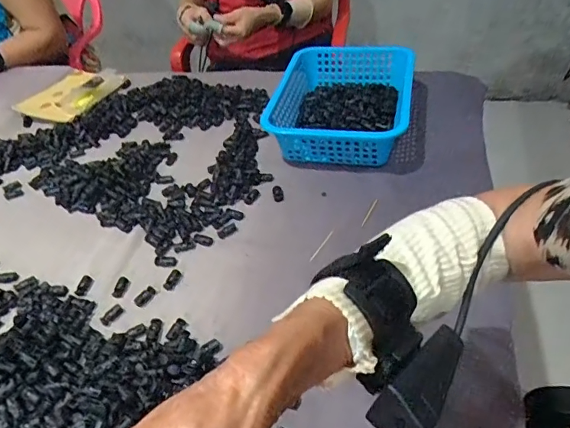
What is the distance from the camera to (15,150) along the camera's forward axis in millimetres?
841

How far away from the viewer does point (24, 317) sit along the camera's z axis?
54.8 centimetres

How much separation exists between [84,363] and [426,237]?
40.3 centimetres

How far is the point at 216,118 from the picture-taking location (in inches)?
33.90

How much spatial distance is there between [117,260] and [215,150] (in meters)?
0.260

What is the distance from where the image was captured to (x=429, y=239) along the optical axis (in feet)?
0.921

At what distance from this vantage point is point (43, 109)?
3.091ft

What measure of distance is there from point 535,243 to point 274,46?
92.8 cm

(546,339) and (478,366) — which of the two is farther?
(546,339)

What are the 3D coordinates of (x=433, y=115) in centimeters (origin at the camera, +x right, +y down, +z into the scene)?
(28.7, -19.1, 87.9)

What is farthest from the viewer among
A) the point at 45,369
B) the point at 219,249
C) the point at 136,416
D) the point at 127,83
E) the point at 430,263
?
the point at 127,83

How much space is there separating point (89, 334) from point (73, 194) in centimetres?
28.8

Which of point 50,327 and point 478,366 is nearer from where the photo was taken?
point 478,366

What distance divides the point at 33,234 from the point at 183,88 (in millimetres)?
418

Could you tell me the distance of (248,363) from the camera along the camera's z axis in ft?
0.646

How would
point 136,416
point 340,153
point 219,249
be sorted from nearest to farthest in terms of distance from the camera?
point 136,416, point 219,249, point 340,153

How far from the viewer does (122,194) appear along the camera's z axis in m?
0.717

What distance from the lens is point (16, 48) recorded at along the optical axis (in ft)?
3.859

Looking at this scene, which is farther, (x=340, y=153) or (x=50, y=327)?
(x=340, y=153)

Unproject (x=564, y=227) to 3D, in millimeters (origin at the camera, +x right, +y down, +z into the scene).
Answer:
(152, 8, 247)

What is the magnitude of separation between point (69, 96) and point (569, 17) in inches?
56.31

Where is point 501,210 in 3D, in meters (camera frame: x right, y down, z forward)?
(0.143, -0.003, 0.300)

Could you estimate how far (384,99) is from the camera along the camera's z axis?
2.540ft
